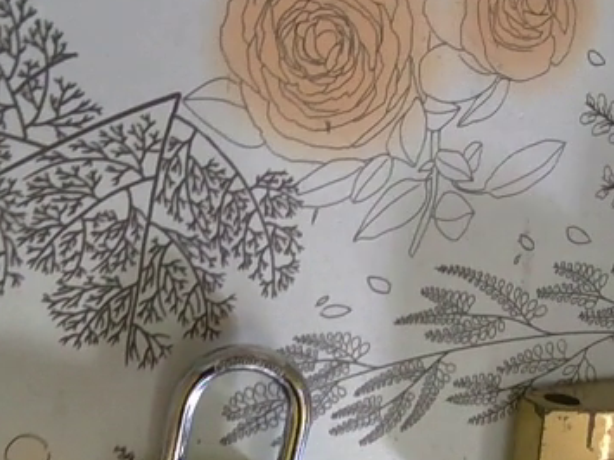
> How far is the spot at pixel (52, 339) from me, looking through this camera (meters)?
I'd estimate 0.113 m.
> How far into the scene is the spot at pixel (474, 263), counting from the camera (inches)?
Around 5.5 in.
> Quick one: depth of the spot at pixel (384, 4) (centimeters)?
Looks like 12.7 cm.
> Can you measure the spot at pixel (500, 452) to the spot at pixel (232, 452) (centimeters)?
6.2 cm
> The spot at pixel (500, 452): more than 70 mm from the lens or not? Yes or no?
yes
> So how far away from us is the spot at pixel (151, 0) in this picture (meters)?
Depth: 0.113 m.
